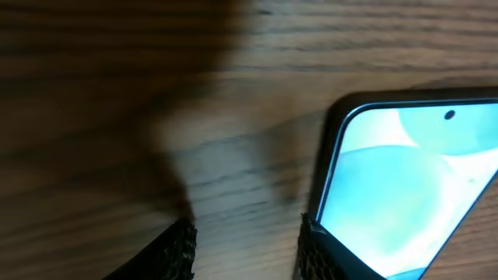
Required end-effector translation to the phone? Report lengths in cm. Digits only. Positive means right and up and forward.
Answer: +6.1, +2.1, +1.2
